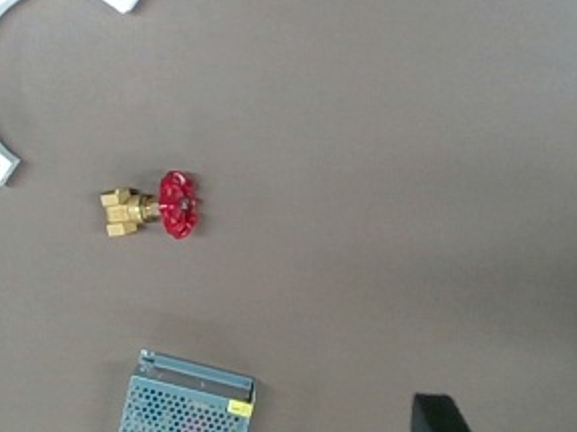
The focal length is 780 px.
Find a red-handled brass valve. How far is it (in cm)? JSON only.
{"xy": [127, 205], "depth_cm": 61.2}
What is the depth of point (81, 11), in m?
0.620
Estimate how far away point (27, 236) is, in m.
0.645
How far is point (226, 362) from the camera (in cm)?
64.6
